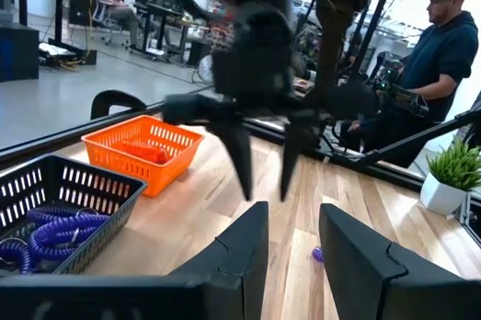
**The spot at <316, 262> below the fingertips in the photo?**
Yes

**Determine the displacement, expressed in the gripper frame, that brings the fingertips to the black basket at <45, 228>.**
Left by 21.5 centimeters, down by 8.7 centimeters, forward by 13.3 centimeters

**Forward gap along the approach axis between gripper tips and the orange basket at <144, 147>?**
35.0 centimeters

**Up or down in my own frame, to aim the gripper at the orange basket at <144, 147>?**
Down

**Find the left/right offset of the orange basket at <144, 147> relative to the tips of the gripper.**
Left by 21.2 centimeters

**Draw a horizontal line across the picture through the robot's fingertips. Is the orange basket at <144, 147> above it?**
Yes

